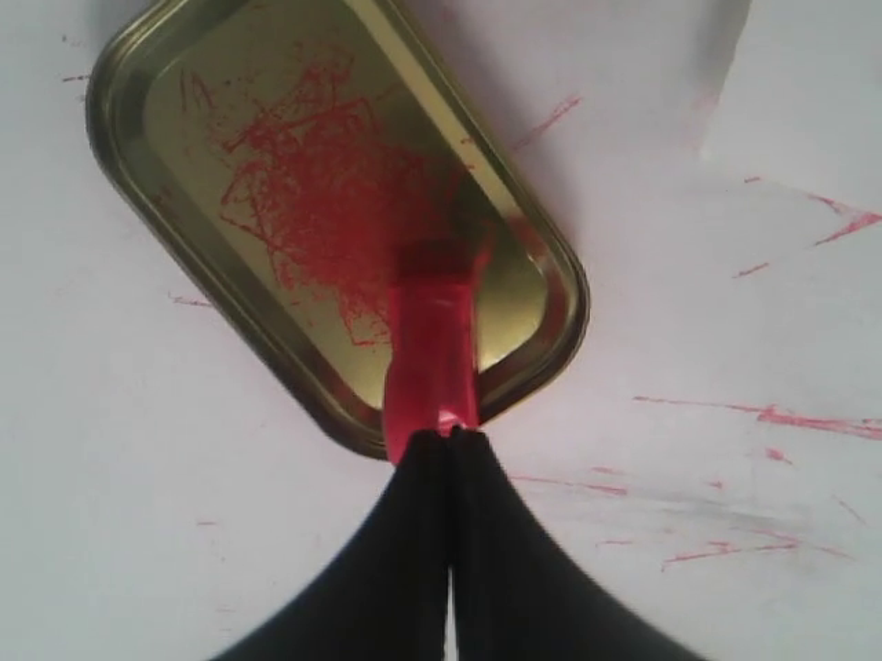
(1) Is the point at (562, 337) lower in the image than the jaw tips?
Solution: No.
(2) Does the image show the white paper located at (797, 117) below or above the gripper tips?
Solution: In the image, the white paper located at (797, 117) is above the gripper tips.
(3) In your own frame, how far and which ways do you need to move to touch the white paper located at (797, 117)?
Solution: 0.088 meters to the right, 0.054 meters up and 0.076 meters forward to get there.
